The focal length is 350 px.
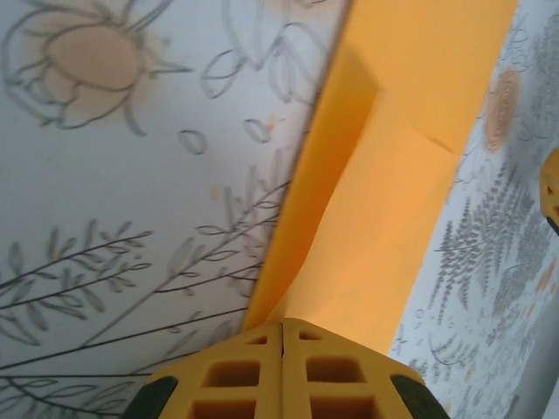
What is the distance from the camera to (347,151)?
0.097m

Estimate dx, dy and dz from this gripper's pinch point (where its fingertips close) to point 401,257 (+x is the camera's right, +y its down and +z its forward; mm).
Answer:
(49, -15, 47)

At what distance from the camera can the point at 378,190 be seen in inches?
4.47

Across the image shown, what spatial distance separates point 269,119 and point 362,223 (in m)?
0.053

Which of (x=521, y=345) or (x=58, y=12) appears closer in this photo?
(x=58, y=12)

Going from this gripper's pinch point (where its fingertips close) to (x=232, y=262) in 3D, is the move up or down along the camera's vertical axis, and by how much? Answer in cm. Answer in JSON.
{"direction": "up", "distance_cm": 2.2}

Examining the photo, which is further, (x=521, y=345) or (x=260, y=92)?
(x=521, y=345)

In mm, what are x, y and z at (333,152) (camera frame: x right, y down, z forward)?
(16, -16, 94)

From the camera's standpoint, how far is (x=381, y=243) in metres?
0.125

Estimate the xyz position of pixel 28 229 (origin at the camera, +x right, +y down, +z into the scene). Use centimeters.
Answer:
(-3.9, 0.3, 5.4)

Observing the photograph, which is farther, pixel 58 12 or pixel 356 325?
pixel 356 325

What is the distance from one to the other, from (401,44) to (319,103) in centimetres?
3.6

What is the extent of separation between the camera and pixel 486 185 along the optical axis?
18.5cm

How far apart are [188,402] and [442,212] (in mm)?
137

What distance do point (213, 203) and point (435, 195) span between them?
0.348 ft

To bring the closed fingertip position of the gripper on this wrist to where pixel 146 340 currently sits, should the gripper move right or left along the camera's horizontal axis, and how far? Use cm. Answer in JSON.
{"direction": "left", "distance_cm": 3.0}

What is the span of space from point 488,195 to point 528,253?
16.8cm

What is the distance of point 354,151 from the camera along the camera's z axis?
0.099 meters

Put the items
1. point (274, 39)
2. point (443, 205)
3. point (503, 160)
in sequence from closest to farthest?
point (274, 39), point (443, 205), point (503, 160)

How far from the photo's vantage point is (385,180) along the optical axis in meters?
0.115

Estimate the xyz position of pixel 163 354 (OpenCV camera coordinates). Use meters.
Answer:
(-0.025, 0.033, 0.077)

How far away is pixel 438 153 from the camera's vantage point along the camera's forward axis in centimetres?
13.5

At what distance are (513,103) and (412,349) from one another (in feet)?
0.454

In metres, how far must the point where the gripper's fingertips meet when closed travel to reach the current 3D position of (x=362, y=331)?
0.056

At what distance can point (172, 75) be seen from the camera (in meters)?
0.061

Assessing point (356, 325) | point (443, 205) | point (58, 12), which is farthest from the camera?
point (443, 205)

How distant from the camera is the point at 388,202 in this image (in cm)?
12.0
